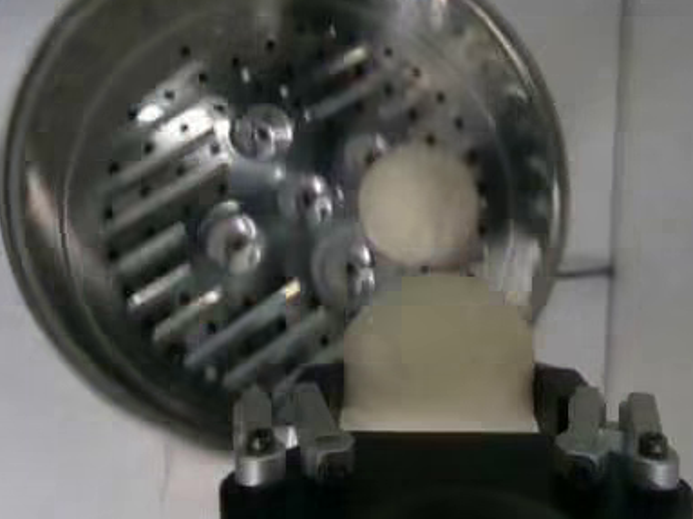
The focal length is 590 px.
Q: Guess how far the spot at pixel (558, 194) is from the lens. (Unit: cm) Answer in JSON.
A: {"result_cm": 32.4}
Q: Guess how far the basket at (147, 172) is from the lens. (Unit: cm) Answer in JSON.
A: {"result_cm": 37.7}
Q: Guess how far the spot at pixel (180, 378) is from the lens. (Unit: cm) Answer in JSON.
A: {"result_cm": 35.8}
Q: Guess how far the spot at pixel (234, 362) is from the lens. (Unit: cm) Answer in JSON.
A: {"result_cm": 36.7}
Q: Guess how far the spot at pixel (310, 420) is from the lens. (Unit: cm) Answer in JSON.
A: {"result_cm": 16.9}
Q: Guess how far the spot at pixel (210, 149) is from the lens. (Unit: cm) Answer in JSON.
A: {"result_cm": 38.4}
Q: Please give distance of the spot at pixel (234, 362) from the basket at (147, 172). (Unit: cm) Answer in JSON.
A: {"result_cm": 12.8}
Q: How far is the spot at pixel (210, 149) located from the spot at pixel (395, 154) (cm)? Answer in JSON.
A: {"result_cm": 11.7}
